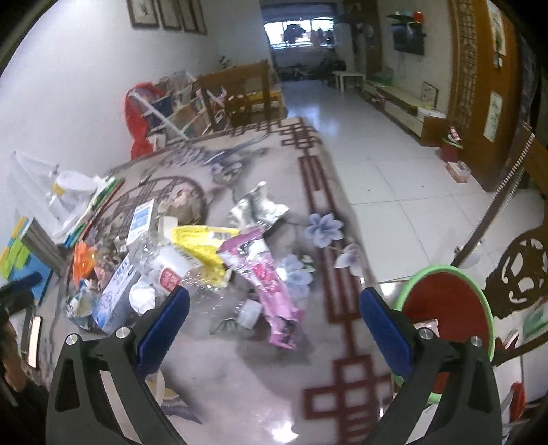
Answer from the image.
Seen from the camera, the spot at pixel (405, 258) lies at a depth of 1037 millimetres.
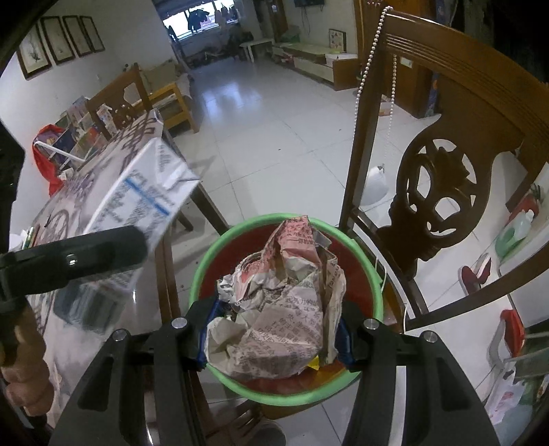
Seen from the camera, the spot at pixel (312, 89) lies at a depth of 1939 millimetres.
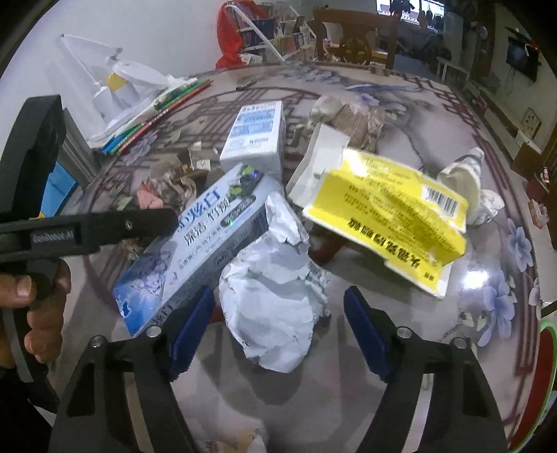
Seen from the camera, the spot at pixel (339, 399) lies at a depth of 101 millimetres.
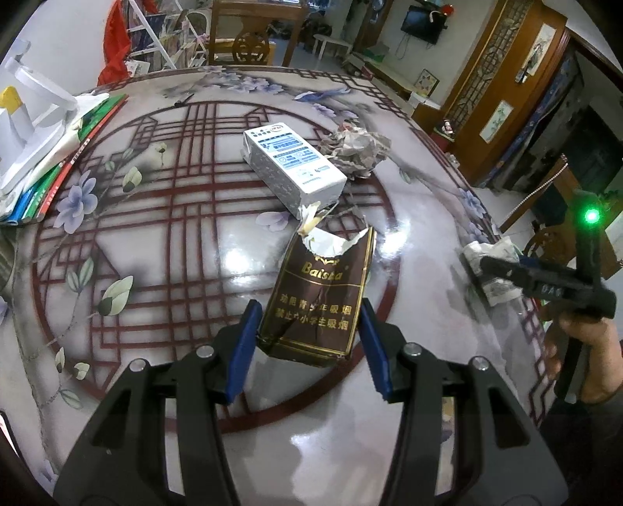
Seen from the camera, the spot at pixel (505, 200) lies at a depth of 2145 millimetres.
